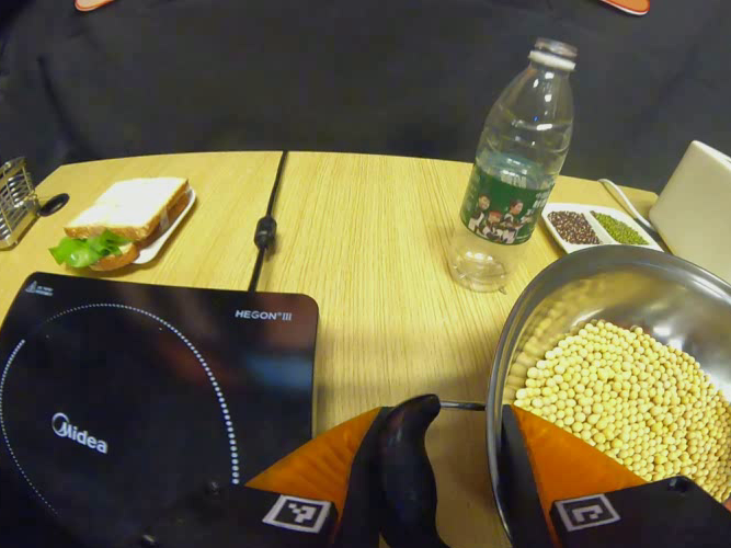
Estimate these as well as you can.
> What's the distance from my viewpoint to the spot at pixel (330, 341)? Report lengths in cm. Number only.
24.8
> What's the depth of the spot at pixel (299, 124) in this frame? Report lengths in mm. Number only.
492
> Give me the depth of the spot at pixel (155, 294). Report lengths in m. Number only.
0.203
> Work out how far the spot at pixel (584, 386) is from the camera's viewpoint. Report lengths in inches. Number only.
7.0
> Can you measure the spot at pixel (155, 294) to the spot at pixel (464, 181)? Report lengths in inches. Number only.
15.5
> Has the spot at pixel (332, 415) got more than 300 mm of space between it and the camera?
No
